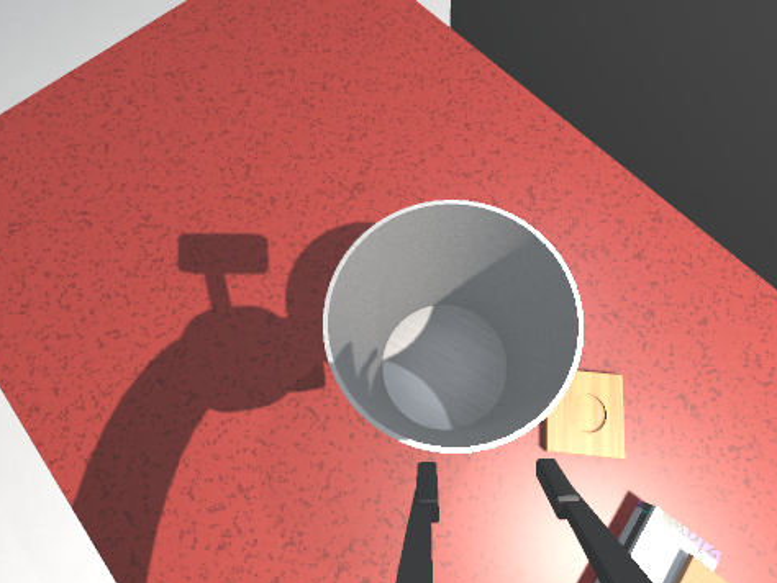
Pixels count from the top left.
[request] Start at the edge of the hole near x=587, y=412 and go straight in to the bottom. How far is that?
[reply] 3 millimeters
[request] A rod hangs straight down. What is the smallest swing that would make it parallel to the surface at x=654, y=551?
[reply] 90°
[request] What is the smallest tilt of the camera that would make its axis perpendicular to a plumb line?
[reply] 71°
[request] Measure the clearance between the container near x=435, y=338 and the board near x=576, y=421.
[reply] 32 millimeters
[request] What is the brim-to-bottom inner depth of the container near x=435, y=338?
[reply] 186 millimeters
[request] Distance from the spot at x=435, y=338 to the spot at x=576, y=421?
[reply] 146 millimeters
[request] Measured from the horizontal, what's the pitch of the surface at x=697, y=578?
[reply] 16°
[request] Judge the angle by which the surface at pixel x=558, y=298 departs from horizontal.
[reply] 89°
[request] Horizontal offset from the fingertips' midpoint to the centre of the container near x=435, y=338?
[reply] 70 millimeters
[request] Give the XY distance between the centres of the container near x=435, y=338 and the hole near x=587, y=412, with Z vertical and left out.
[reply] 133 millimeters
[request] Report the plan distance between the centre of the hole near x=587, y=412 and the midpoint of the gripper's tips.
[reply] 120 millimeters
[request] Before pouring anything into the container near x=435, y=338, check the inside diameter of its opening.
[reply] 130 millimeters
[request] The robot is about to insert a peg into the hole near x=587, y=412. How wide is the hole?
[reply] 34 millimeters
